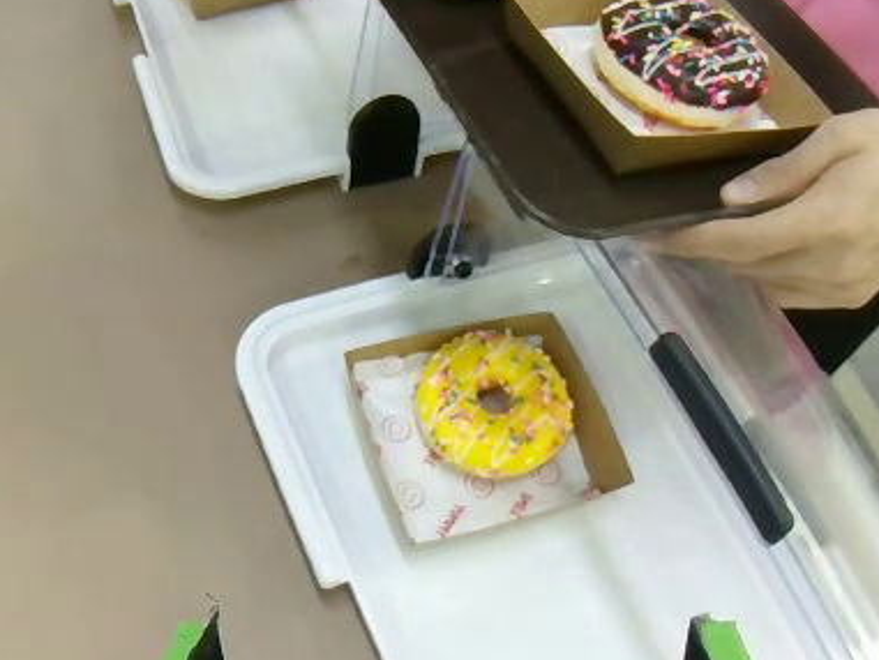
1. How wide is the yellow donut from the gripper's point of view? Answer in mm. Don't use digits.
ninety-three millimetres
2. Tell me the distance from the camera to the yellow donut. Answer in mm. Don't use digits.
four hundred eighty-three millimetres
